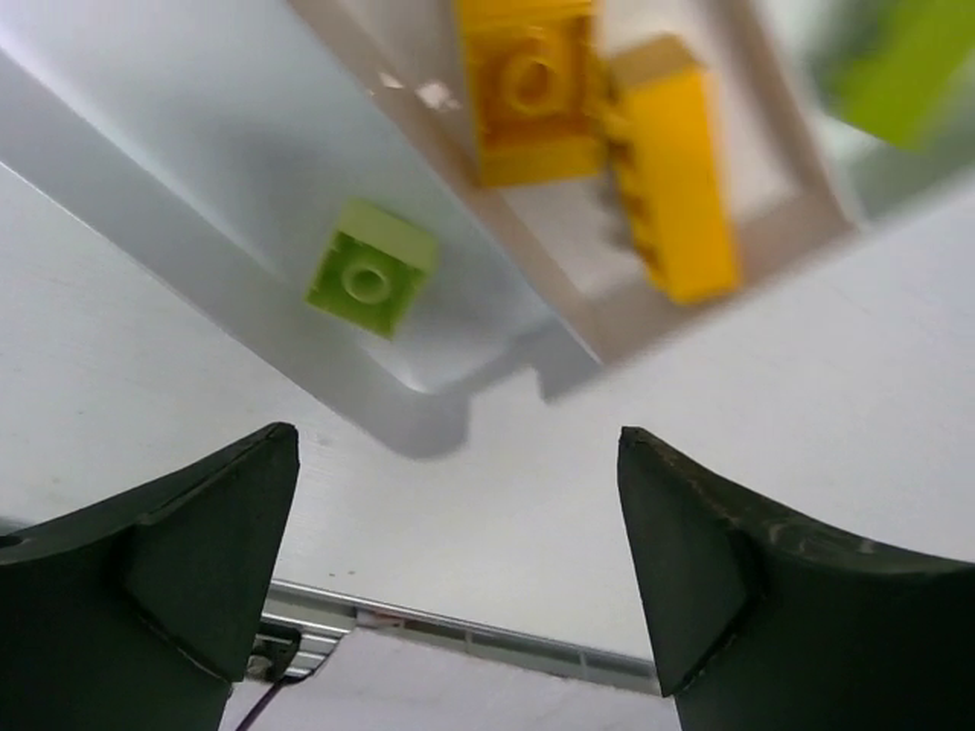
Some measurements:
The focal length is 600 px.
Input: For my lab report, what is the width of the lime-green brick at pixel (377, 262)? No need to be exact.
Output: 3 cm
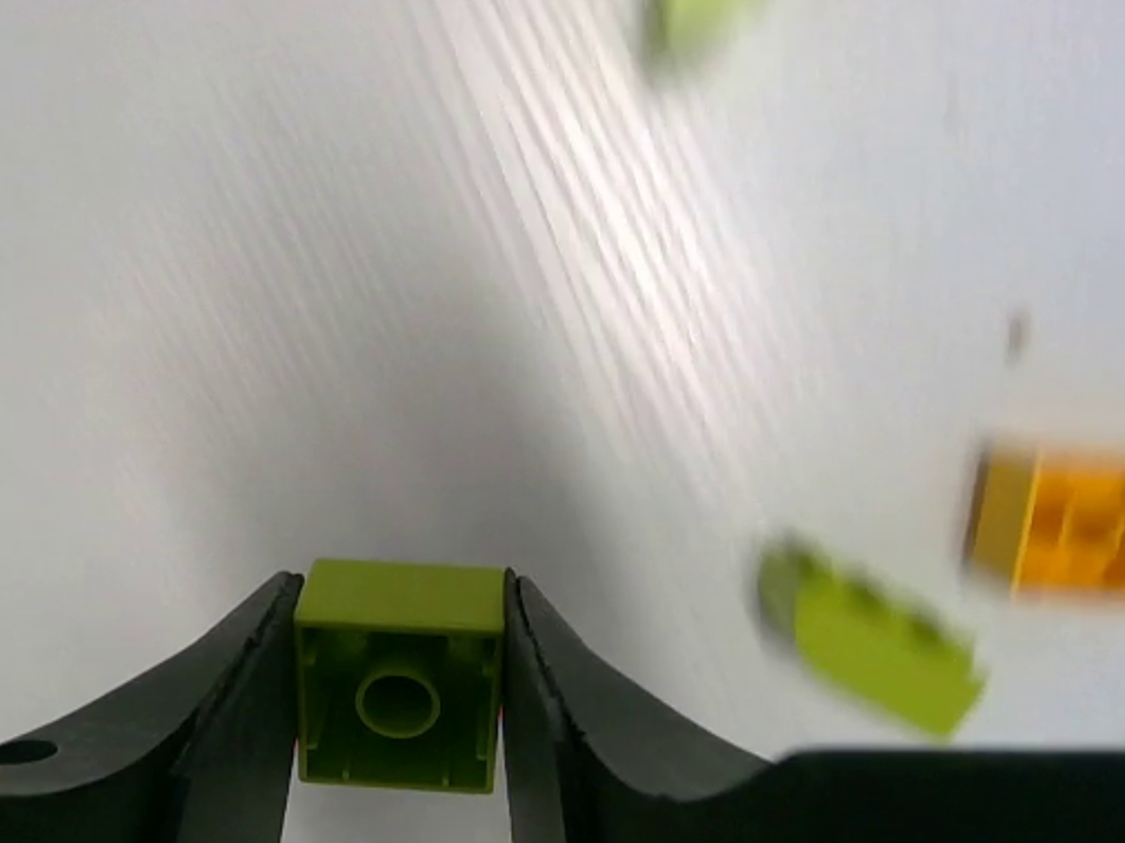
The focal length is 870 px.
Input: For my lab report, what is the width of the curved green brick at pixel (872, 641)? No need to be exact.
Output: 2 cm
